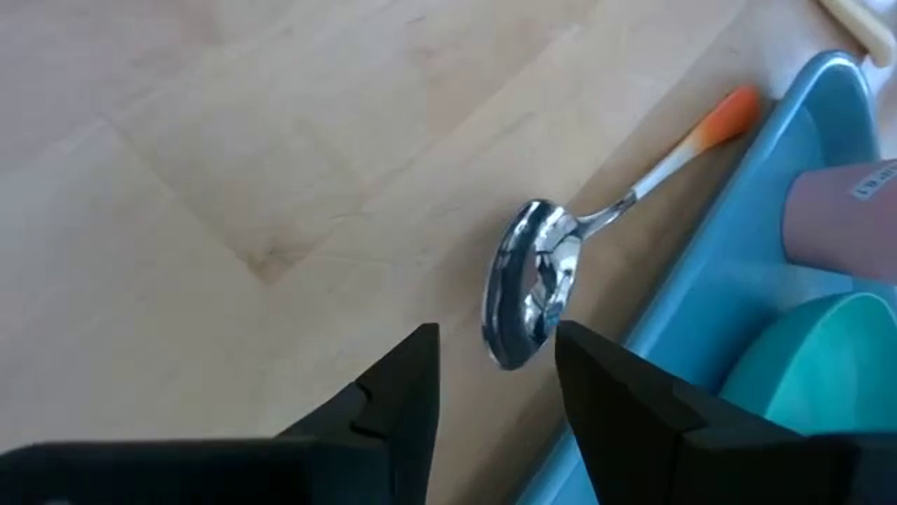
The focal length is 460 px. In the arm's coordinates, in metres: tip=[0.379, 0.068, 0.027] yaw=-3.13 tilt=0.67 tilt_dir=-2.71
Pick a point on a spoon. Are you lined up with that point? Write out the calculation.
Spoon: at (524, 300)
Where the gripper would land if it went straight down: (493, 336)
Gap right in the picture: about 0.011 m
Gap up in the picture: about 0.007 m
Picture right, in the arm's axes = (cos(yaw), sin(yaw)) = (cos(-3.13), sin(-3.13)) = (-1.000, -0.012)
Picture up, in the arm's axes = (-sin(yaw), cos(yaw)) = (0.012, -1.000)
Move = gap right * picture right + gap up * picture up = 0.011 * (-1.000, -0.012) + 0.007 * (0.012, -1.000) = (-0.011, -0.007) m
Goal = tip + move = (0.379, 0.068) + (-0.011, -0.007) = (0.368, 0.061) m
Length of the move = sqrt((-0.011)^2 + (-0.007)^2) = 0.013 m
Lined up (within 0.02 m)? 0.013 < 0.02, so yes
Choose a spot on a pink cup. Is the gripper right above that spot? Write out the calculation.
Pink cup: at (838, 226)
Where the gripper would land if it went straight down: (493, 336)
Gap right in the picture: about 0.219 m
Gap up in the picture: about 0.022 m
Picture right, in the arm's axes = (cos(yaw), sin(yaw)) = (cos(-3.13), sin(-3.13)) = (-1.000, -0.012)
Picture up, in the arm's axes = (-sin(yaw), cos(yaw)) = (0.012, -1.000)
Move = gap right * picture right + gap up * picture up = 0.219 * (-1.000, -0.012) + 0.022 * (0.012, -1.000) = (-0.219, -0.025) m
Goal = tip + move = (0.379, 0.068) + (-0.219, -0.025) = (0.160, 0.043) m
Length of the move = sqrt((-0.219)^2 + (-0.025)^2) = 0.220 m
Lined up (within 0.02 m)? 0.220 >= 0.02, so no
